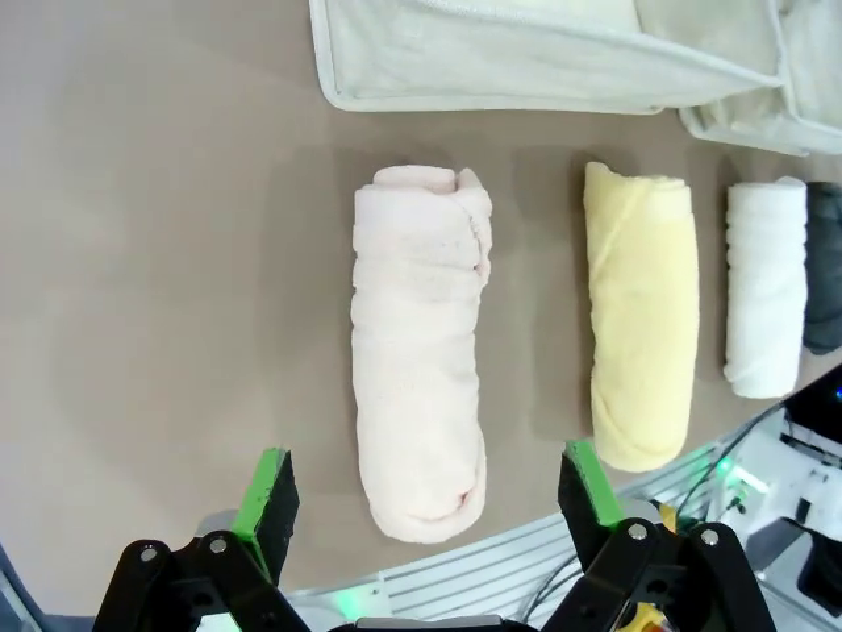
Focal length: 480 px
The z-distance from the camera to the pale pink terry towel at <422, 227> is 23 cm.
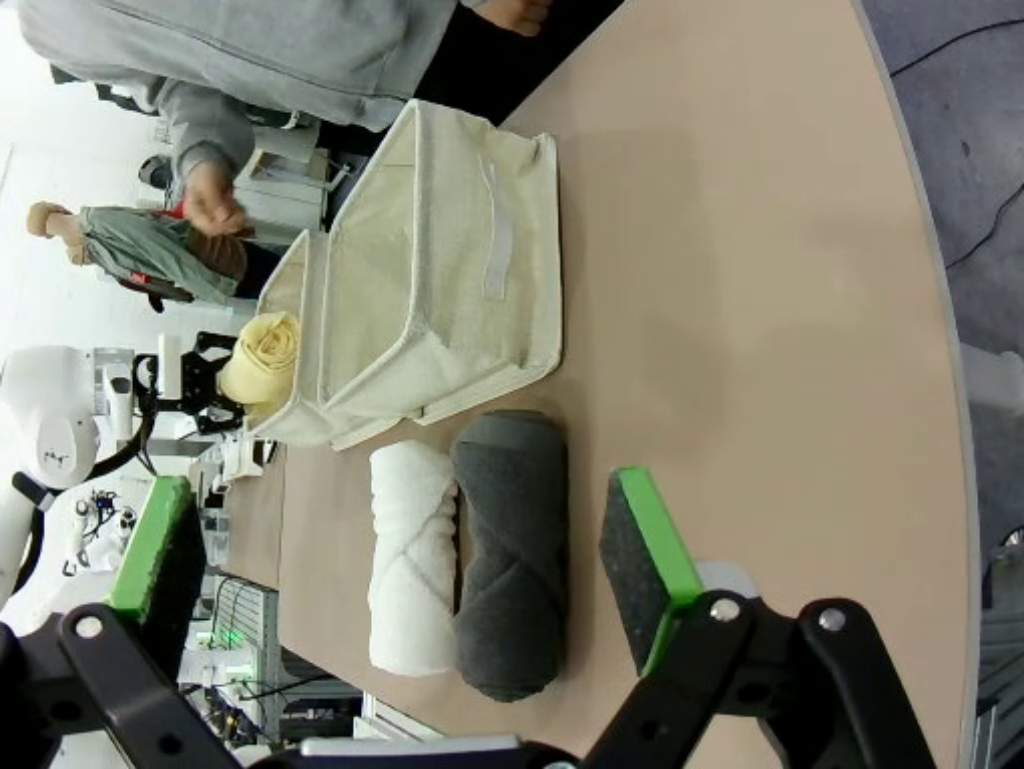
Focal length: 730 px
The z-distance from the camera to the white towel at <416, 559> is 62 cm.
